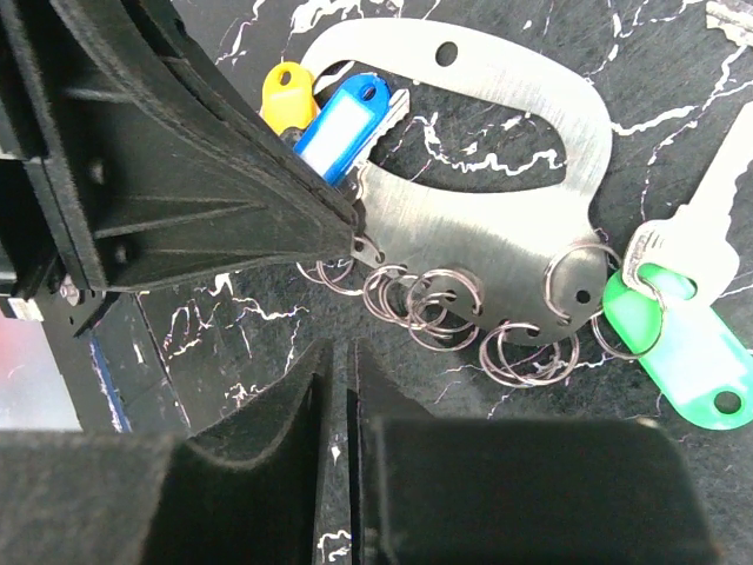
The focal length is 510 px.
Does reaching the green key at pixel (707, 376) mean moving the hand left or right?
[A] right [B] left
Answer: A
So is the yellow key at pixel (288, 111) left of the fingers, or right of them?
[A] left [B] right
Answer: A
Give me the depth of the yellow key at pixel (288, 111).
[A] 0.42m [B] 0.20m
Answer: B
